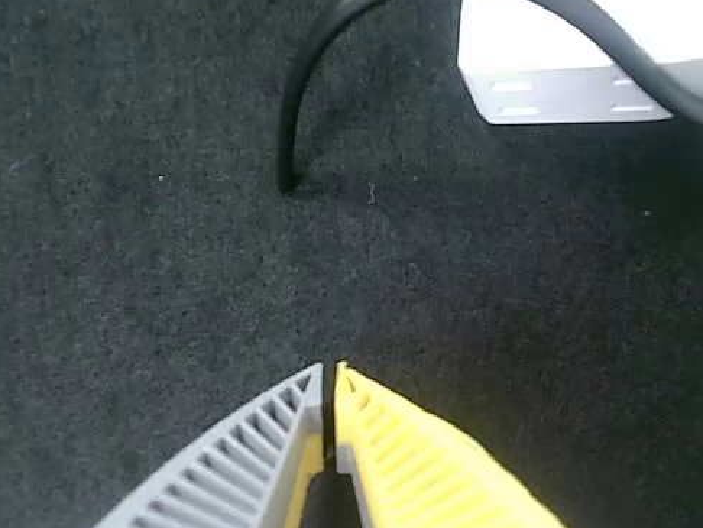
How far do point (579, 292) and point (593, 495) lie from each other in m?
0.04

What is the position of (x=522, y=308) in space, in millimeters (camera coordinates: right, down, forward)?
(35, 9, 135)

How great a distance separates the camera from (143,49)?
0.15m

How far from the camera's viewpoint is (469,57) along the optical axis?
0.389ft

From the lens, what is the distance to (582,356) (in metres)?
0.13

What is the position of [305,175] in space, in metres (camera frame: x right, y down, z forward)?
(-0.010, -0.019, 0.141)

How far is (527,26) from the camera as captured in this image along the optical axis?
0.377 feet

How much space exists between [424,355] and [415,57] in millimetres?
64

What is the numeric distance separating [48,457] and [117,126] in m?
0.07

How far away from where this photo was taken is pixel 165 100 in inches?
5.72

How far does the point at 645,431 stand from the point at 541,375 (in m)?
0.02

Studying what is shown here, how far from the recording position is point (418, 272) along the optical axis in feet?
0.45

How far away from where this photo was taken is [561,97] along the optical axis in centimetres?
12.5

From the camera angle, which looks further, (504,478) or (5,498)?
(5,498)

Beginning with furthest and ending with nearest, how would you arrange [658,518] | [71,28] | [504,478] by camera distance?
[71,28]
[658,518]
[504,478]

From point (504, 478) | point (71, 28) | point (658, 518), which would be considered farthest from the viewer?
point (71, 28)

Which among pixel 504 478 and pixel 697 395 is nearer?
pixel 504 478

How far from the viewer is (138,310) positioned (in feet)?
0.46

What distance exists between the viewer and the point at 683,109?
0.11m

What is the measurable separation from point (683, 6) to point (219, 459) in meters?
0.10

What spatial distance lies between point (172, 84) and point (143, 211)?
2.9 centimetres

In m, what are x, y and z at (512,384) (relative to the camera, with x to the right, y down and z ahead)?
(0.033, 0.024, 0.133)
